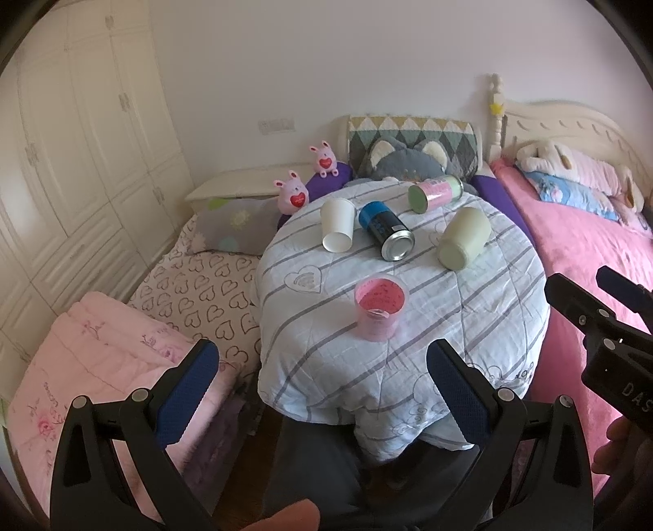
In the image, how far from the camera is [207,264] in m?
1.20

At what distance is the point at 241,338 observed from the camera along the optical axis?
852 mm

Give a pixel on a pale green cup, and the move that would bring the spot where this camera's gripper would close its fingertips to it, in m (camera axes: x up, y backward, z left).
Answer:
(465,237), offset (0.085, -0.220, -0.229)

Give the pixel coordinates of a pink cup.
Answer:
[380, 313]

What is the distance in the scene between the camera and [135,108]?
1159mm

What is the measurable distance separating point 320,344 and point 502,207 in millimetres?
852

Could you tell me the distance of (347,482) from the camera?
322 mm

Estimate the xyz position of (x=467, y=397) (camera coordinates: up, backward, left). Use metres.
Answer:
(-0.045, -0.069, -0.051)

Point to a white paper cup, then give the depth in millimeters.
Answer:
(337, 225), 430 millimeters

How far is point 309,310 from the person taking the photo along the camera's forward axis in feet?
1.20

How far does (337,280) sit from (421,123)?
3.551 feet

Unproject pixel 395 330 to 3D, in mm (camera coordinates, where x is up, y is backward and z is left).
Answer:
(-82, -320, -99)

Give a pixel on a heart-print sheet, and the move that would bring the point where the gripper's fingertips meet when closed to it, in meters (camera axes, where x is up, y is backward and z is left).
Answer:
(196, 294), offset (-0.081, -0.923, 0.574)

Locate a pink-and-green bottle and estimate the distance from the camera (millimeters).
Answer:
[435,192], 481 millimeters

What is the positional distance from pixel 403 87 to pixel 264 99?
837 mm

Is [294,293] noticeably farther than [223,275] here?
No

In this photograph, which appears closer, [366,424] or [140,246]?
[366,424]

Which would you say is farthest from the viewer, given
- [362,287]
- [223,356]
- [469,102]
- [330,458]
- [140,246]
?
[140,246]

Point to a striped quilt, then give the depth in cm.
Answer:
(469, 311), 31.5 cm

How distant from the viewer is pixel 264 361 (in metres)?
0.40

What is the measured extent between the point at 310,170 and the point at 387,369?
1372 mm

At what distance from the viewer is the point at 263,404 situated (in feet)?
2.85

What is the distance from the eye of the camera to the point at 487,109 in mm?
913
